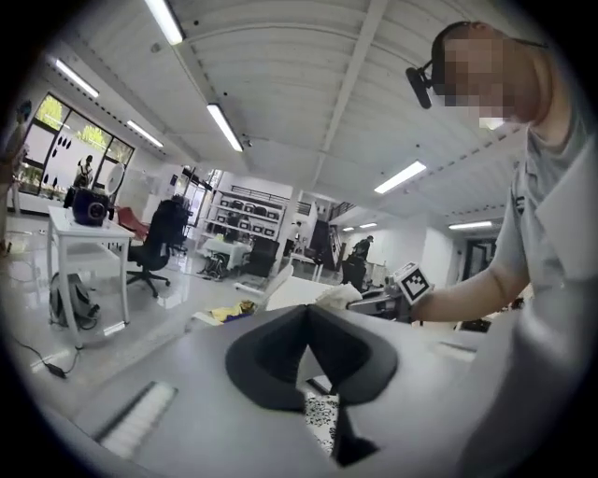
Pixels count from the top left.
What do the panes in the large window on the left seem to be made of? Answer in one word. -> Glass
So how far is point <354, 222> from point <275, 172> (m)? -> 3.31 m
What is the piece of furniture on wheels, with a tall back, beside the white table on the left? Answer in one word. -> Chair
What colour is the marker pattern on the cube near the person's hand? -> Black and white
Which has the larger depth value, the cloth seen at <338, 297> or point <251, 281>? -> Point <251, 281>
